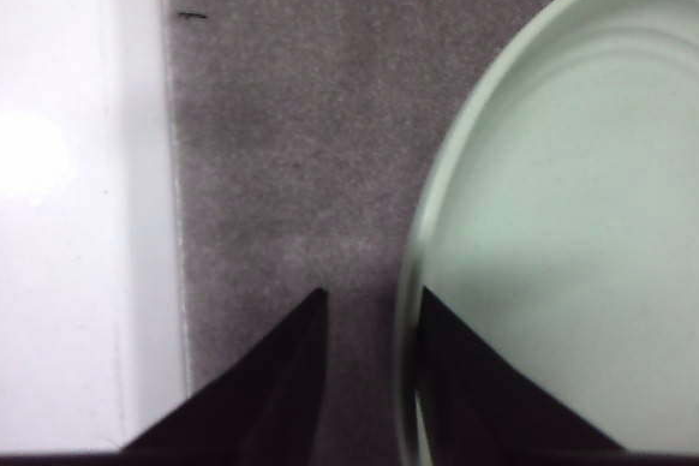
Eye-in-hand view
Relative to the gripper, where exactly is the pale green plate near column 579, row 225: left/right, above/below, ahead/behind?

Travel 2.3in to the right, 0.2in up and 1.3in forward.

